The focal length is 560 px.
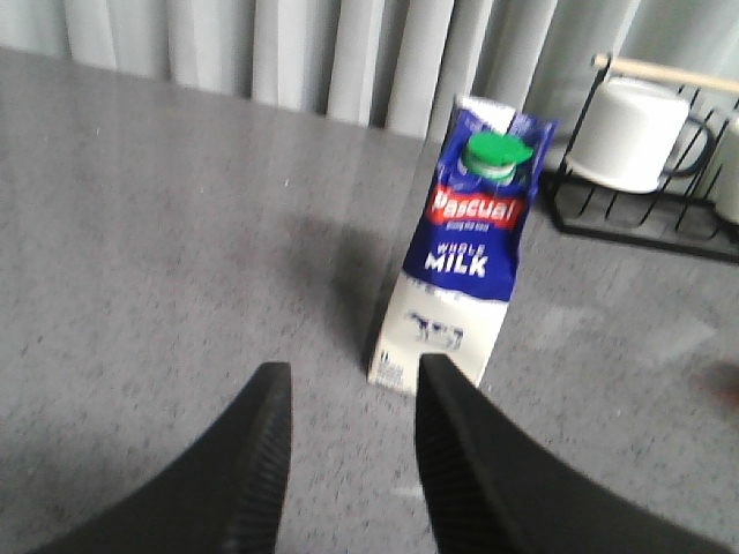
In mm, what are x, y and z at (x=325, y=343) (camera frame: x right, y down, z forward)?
(-35, 71, 436)

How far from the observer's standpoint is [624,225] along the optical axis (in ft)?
2.127

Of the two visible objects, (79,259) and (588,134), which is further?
(588,134)

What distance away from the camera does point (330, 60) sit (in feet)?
2.467

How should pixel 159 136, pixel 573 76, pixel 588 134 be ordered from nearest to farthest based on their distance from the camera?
pixel 588 134, pixel 159 136, pixel 573 76

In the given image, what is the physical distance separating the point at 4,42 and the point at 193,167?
0.408m

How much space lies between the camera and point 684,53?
665mm

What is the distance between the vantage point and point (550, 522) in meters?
0.061

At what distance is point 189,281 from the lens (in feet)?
1.538

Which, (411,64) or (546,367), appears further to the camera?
(411,64)

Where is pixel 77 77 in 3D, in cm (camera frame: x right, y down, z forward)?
(-38.2, -22.7, 74.6)

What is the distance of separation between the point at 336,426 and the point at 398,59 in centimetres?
51.4

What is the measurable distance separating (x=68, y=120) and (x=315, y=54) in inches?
12.18

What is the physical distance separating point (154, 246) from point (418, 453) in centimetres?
43.5

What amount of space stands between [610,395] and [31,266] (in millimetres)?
466

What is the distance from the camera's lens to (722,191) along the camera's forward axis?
23.81 inches

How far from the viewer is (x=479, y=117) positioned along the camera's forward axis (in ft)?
1.085

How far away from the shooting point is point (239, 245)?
51.7 centimetres

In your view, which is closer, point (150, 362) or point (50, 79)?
point (150, 362)

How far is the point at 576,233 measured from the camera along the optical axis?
0.630m

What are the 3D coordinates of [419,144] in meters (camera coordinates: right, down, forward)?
(0.066, -0.142, 0.753)

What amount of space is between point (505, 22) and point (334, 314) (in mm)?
450

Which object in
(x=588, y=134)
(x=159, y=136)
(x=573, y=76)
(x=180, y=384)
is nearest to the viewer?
(x=180, y=384)
